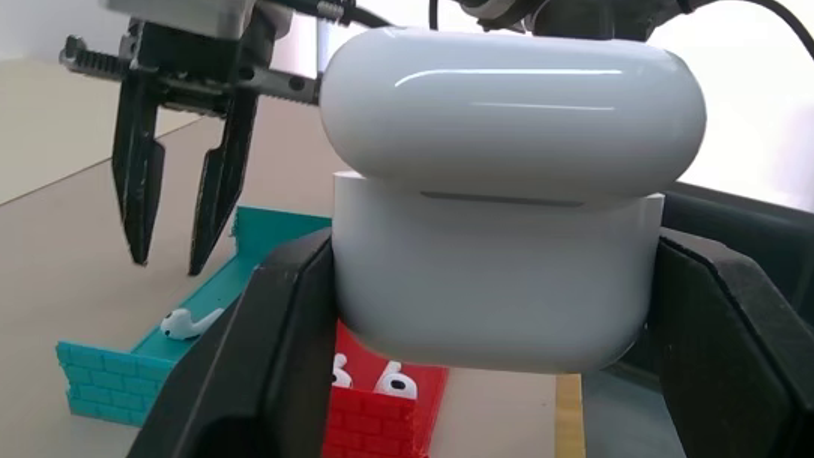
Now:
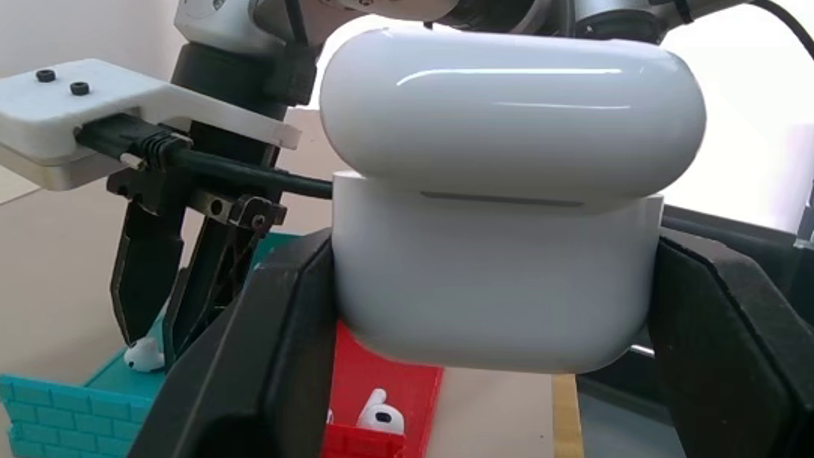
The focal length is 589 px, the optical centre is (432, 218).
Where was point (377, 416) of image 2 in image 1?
[392, 384]
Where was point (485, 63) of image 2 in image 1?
moved
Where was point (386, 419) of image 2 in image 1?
[401, 386]
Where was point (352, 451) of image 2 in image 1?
[368, 413]
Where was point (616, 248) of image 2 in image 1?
moved
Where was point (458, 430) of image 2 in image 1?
[467, 397]
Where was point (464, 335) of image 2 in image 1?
moved
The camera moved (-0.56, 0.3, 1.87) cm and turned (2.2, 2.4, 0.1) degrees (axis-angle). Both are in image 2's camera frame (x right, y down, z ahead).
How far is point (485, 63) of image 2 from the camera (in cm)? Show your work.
In image 1: it moved, so can't triangulate
Depth ~ 7.3 cm
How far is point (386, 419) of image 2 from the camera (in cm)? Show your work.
In image 1: (401, 386)
Lens distortion: small
Corrected for the turn = (401, 386) rotated by (-2.2, -2.4, -0.1) degrees = (376, 411)
Parallax in x = 376 - 386 = -10 px
Pixels from centre = 376 - 432 = -56 px
Depth = (focal length * move right - pixels from centre * move ahead) / parallax = (589 * (-0.56) - (-56) * 1.87) / (-10) = (-329.84 - (-104.72)) / (-10) = -225.12 / (-10) = 22.5 cm
